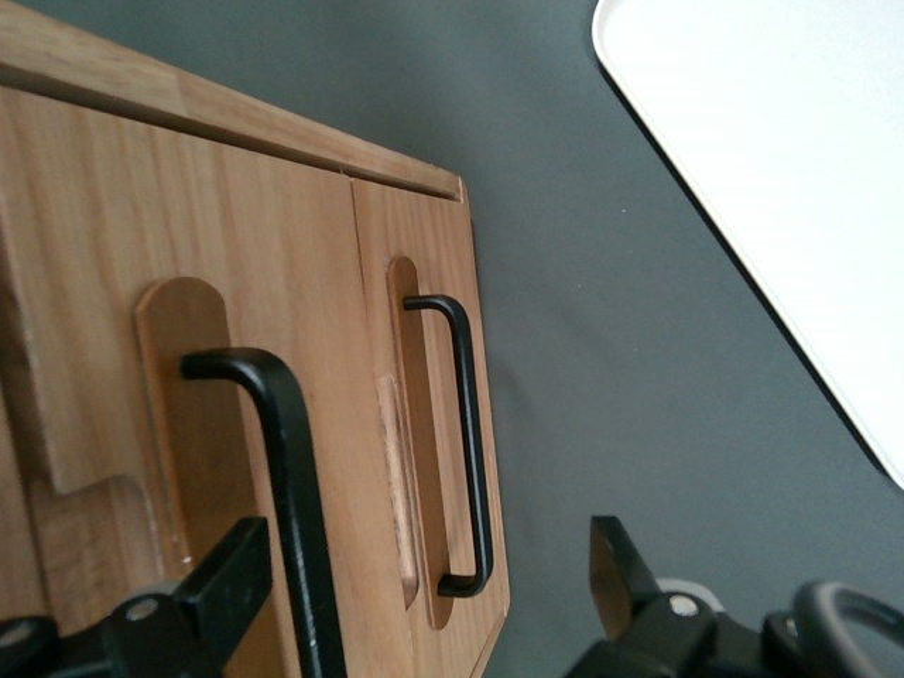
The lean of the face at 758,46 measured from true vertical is 89 degrees.
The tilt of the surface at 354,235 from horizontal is 89 degrees.
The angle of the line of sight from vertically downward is 24 degrees.
